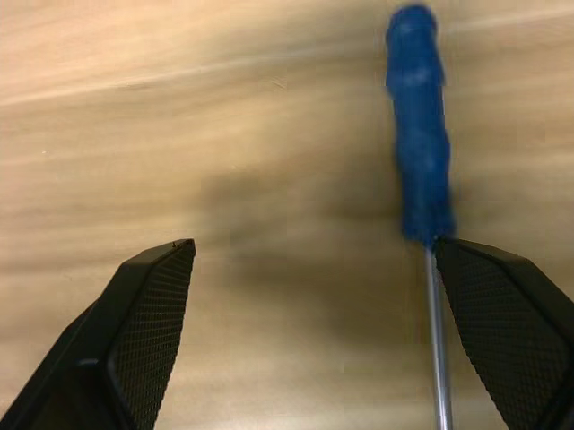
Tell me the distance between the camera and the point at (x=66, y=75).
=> 15.0cm
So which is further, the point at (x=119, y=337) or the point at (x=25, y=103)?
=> the point at (x=25, y=103)
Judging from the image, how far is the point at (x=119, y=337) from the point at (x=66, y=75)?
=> 14.0cm
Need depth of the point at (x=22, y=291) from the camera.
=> 13.6cm
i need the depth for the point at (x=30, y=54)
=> 15.4cm
